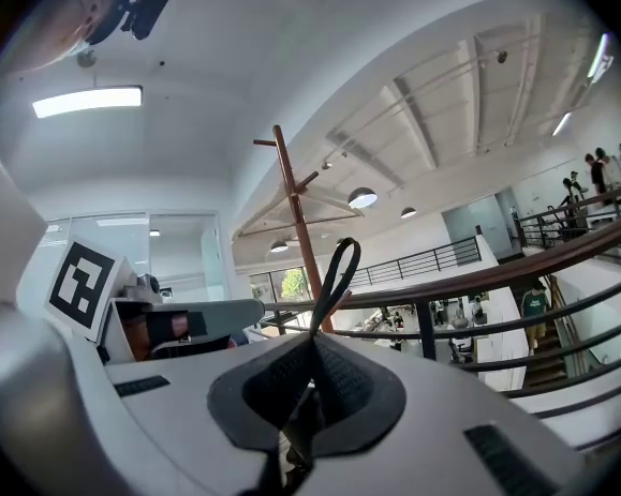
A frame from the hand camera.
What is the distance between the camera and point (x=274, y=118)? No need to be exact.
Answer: 135cm
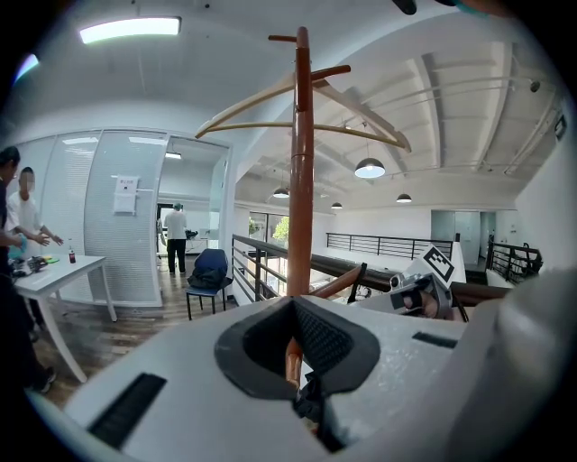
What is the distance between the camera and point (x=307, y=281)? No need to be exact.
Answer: 18cm
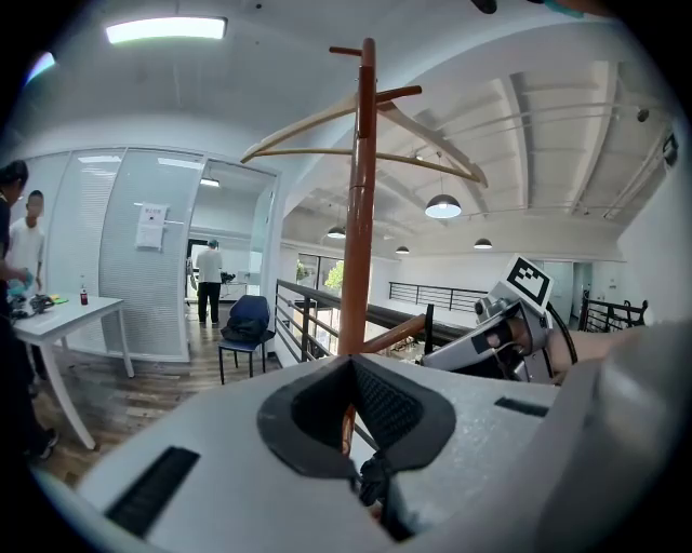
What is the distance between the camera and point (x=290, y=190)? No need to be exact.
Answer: 194cm
